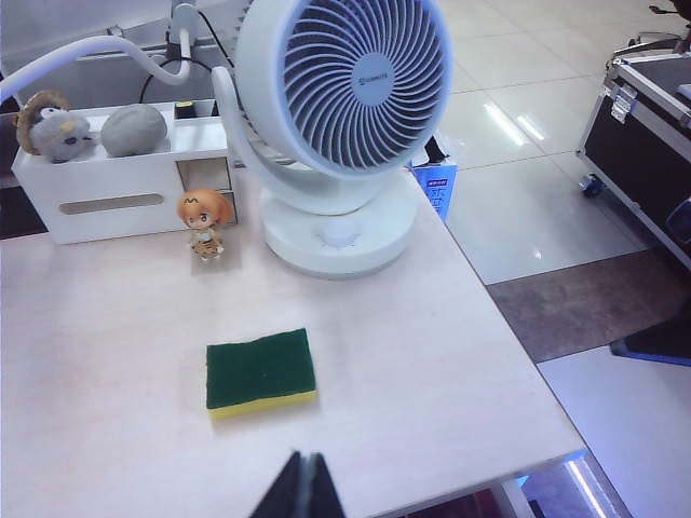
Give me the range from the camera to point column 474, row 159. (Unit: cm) Close to 212.2 cm.
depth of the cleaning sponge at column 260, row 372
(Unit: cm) It's 47.8 cm away.
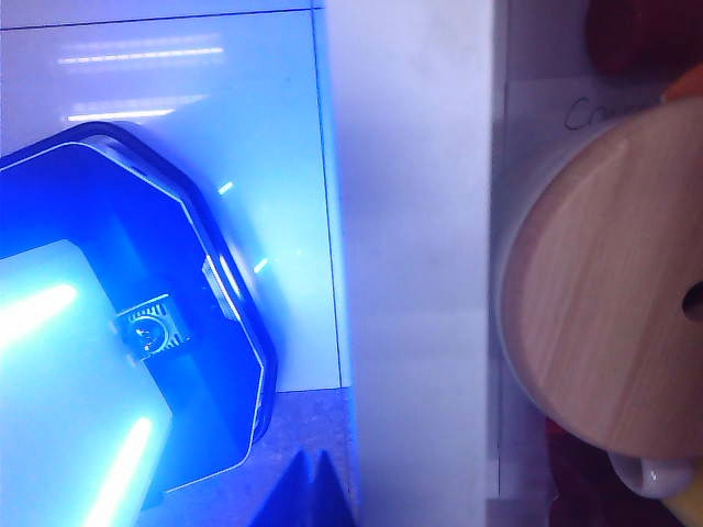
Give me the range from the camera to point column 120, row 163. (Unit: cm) Close to 63.9 cm.
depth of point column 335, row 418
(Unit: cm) It's 88.4 cm away.
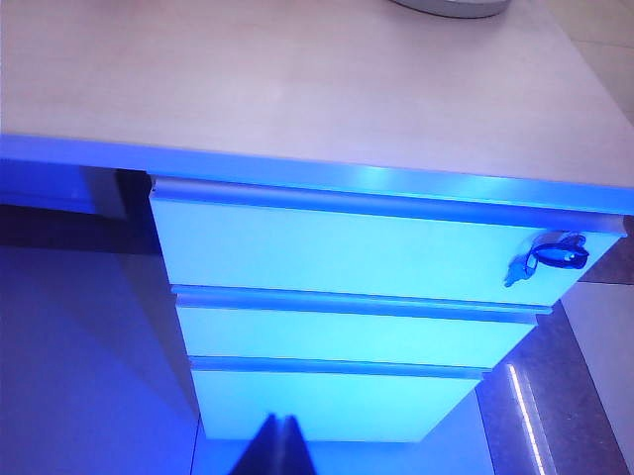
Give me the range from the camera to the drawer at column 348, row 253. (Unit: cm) Close to 42.3 cm.
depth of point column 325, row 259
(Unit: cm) It's 43.0 cm away.
